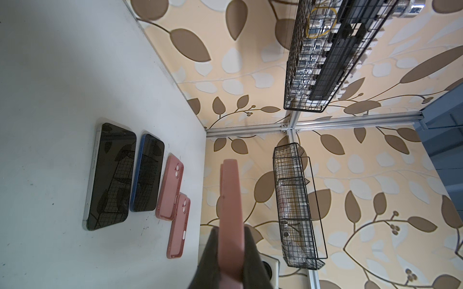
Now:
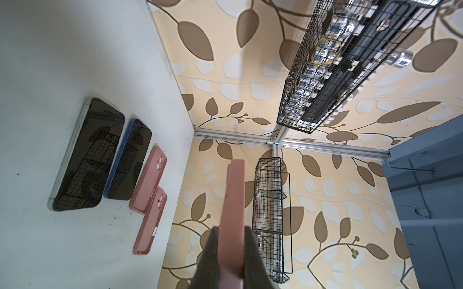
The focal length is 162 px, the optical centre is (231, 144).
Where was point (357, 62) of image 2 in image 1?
[359, 24]
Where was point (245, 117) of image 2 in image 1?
[253, 109]
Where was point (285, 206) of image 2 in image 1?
[309, 191]
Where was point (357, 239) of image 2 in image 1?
[396, 214]
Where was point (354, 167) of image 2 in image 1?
[381, 137]
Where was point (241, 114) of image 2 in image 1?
[249, 107]
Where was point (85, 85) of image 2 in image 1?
[95, 113]
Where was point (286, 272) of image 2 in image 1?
[320, 257]
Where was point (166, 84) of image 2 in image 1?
[169, 94]
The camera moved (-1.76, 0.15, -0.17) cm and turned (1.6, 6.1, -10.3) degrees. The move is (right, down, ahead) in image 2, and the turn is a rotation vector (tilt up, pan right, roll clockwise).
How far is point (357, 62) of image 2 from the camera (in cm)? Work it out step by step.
In image 1: (359, 24)
Lens distortion: small, but non-square pixels can throw off triangulation
Depth ≈ 25.4 cm
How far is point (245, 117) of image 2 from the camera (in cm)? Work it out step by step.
In image 1: (253, 109)
Lens distortion: small
With the camera's turn undone = (253, 109) rotated by (-1.6, -6.1, 10.3) degrees = (241, 117)
Parallax in x = 241 - 245 = -4 px, too small to triangulate
Depth ≈ 69.6 cm
